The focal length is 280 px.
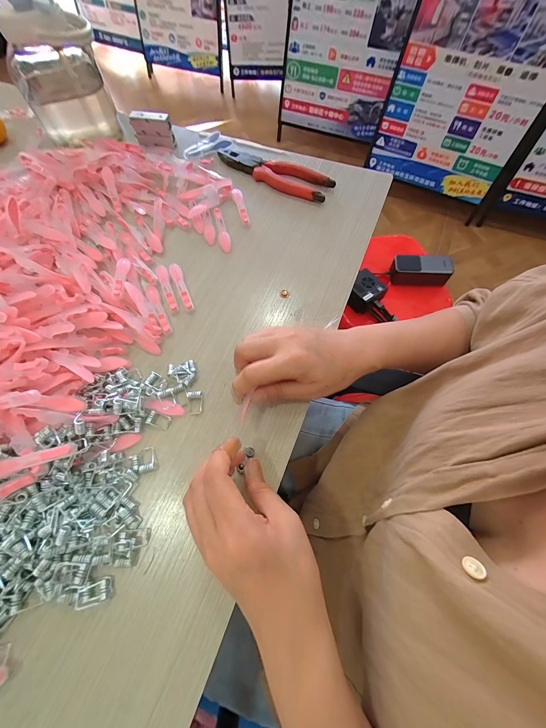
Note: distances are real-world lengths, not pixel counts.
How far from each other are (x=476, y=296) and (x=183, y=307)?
13.83 inches

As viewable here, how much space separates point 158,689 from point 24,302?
1.198 feet

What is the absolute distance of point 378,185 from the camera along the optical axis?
1.363ft

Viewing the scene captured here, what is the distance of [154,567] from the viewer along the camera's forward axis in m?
0.23

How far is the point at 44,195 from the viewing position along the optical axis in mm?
386

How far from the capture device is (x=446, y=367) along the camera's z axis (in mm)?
258

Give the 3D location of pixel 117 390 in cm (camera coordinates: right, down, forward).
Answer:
(-15.7, 2.7, 28.2)

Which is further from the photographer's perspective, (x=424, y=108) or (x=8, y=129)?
(x=424, y=108)

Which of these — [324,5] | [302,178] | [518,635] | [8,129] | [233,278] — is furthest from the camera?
[324,5]

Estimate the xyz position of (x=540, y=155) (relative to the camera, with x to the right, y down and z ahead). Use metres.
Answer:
(1.109, -0.863, 1.160)

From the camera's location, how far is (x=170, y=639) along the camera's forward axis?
21.9cm

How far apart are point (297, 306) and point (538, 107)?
1638 mm

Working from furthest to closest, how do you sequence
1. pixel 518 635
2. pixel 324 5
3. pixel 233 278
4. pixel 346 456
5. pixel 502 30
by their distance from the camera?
pixel 324 5, pixel 502 30, pixel 233 278, pixel 346 456, pixel 518 635

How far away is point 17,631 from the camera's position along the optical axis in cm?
22.2

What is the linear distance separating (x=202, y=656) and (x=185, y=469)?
5.40 inches

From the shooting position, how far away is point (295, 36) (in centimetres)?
134.2

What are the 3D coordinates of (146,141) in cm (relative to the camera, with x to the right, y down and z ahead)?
(-19.8, -35.0, 43.9)

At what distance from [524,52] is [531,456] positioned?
1744 millimetres

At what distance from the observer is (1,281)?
11.83 inches

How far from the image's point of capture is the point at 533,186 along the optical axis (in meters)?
1.24

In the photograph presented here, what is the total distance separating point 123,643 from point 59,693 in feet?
0.16

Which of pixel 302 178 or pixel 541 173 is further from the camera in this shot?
pixel 541 173

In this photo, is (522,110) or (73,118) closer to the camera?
(73,118)
